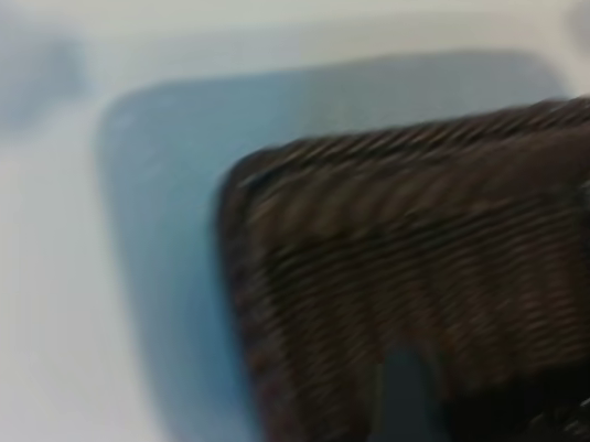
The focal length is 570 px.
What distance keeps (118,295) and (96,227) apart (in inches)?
1.70

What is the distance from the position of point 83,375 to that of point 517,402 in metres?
0.304

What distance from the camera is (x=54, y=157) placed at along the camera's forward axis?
0.339 metres

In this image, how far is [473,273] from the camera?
430 millimetres

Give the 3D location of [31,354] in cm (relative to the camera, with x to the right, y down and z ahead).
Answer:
(-14.7, 7.4, 32.3)

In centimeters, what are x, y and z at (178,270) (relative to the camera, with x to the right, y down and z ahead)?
(-7.4, 3.1, 36.3)

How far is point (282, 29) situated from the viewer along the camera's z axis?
1.371 feet

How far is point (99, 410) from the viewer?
13.18 inches

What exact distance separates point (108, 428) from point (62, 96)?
0.198 meters

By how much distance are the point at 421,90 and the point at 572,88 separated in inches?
6.76

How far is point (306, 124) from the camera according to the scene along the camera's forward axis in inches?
16.24

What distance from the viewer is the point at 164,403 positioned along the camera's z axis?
0.349 meters

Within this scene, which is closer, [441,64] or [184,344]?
[184,344]

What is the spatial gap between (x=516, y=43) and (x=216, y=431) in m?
0.411

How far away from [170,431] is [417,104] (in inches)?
11.82

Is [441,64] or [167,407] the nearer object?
[167,407]

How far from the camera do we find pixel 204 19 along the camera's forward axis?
39.2 cm

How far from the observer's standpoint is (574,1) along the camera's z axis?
1.826 feet

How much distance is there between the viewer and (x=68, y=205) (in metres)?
0.339

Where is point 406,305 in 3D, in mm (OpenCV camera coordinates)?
(78, 59, 406)

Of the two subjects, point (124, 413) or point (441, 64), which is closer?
point (124, 413)
